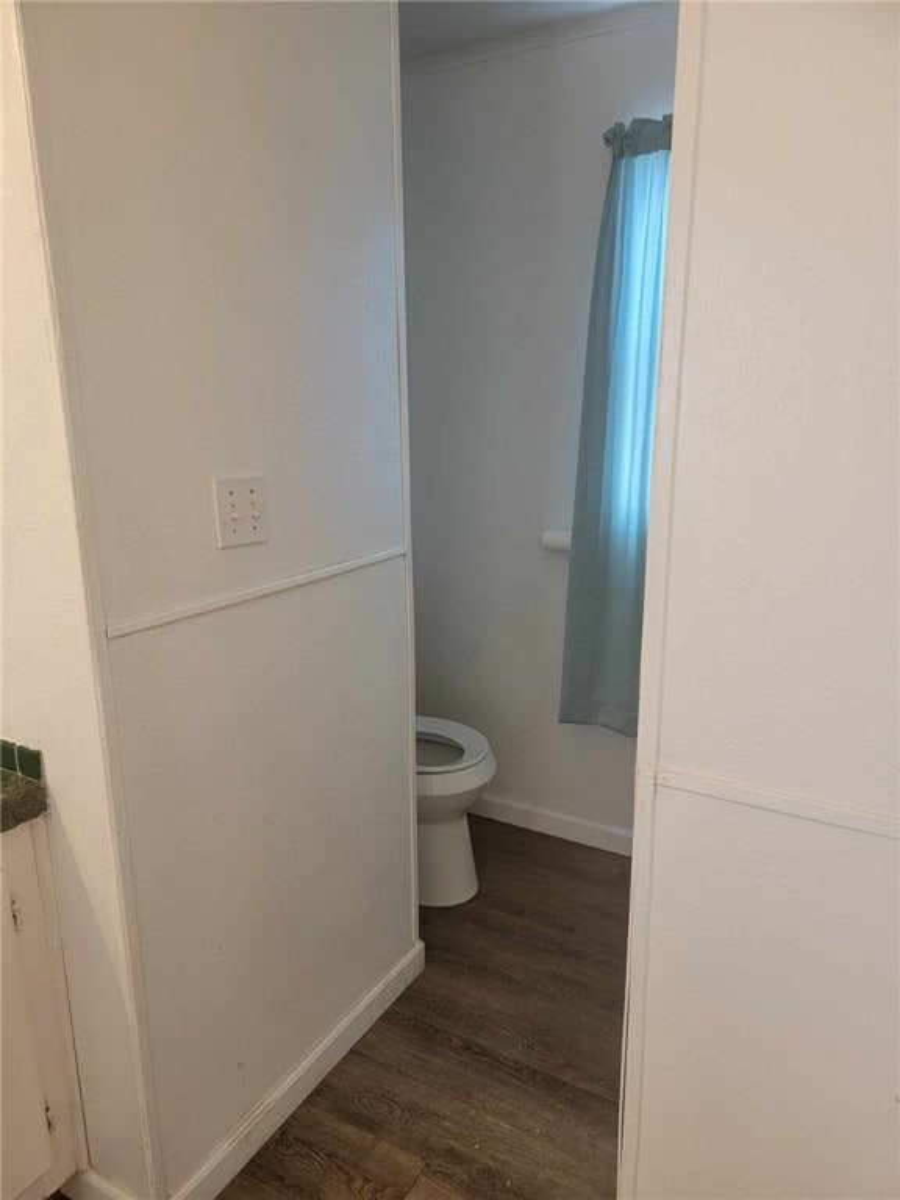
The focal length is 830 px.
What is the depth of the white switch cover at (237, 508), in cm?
138.0
